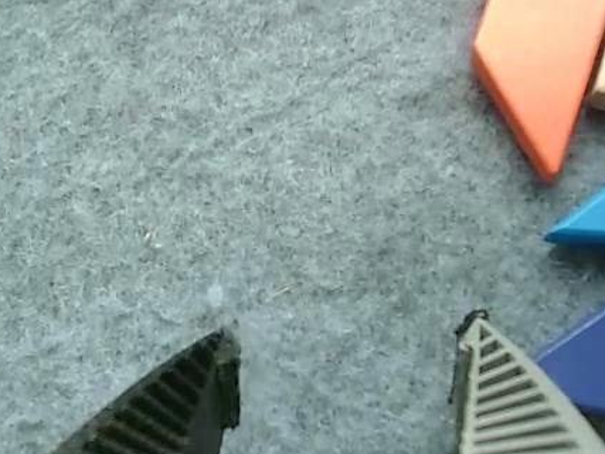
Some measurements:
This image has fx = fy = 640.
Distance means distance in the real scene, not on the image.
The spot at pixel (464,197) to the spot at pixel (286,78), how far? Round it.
Approximately 2in.
